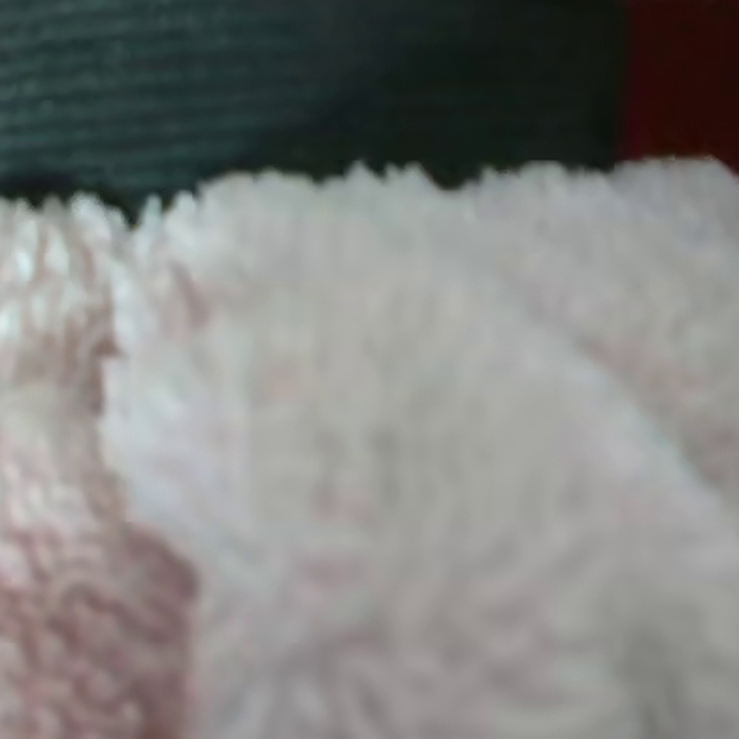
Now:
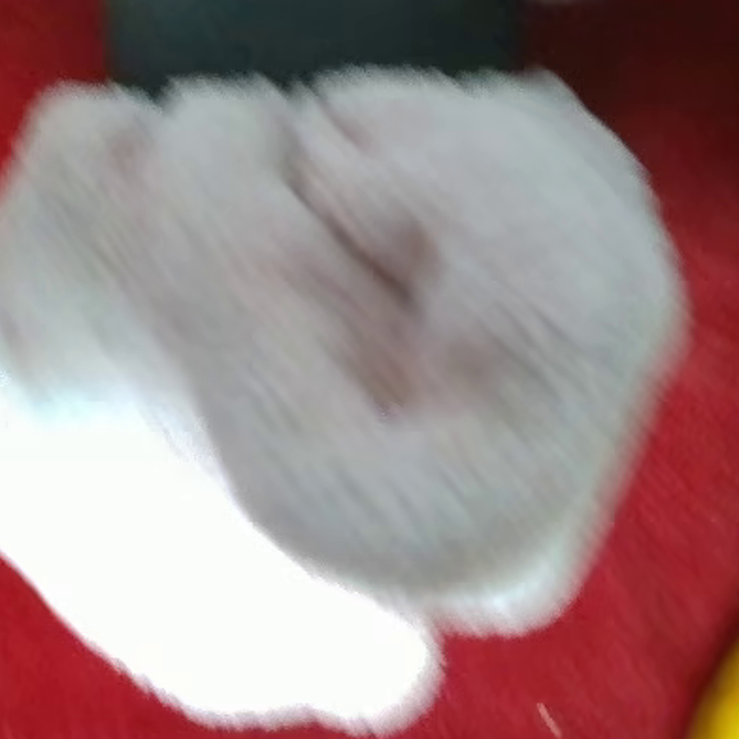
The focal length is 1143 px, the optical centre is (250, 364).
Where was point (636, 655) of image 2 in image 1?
out of view
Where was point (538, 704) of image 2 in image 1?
out of view
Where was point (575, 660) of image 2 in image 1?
out of view
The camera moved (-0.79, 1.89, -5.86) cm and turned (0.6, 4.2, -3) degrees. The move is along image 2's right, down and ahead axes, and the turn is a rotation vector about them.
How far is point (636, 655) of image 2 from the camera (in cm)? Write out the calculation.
In image 1: out of view, so can't triangulate
Depth by eye ≈ 20.6 cm
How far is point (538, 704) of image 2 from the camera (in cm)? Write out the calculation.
In image 1: out of view, so can't triangulate
Depth by eye ≈ 21.0 cm
